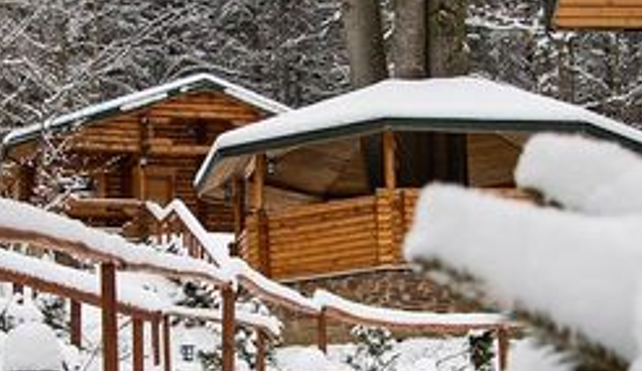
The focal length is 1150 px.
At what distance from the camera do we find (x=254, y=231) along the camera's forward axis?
20.9 m

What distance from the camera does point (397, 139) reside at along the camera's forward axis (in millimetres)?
20232

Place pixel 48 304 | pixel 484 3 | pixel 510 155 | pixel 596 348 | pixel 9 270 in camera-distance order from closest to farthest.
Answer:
1. pixel 596 348
2. pixel 9 270
3. pixel 48 304
4. pixel 510 155
5. pixel 484 3

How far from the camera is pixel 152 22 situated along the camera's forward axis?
1355 inches

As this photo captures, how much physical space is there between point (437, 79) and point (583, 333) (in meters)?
18.2

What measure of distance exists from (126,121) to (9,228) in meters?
23.7

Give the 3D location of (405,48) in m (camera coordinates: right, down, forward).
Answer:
(1.39, -2.24, 18.96)

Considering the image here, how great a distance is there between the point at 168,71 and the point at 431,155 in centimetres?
1697

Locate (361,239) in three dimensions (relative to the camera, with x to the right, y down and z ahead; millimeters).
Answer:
(676, 900, 19302)

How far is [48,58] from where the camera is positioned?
28086mm

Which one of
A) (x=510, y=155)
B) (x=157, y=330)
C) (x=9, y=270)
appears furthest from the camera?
(x=510, y=155)

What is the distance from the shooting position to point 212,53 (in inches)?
1404

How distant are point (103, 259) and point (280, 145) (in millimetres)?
13627

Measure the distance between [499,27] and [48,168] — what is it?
9.87 meters

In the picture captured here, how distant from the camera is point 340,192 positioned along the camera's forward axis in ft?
82.0

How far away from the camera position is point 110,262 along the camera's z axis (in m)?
5.43

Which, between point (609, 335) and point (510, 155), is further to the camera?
point (510, 155)

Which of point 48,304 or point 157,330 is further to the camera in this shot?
point 48,304

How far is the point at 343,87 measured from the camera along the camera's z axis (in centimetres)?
3373

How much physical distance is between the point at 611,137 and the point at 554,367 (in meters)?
19.1

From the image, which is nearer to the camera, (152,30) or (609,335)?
(609,335)

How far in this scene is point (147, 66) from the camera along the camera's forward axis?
116ft

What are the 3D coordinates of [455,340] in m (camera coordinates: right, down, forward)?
(2.11, 2.44, 18.02)
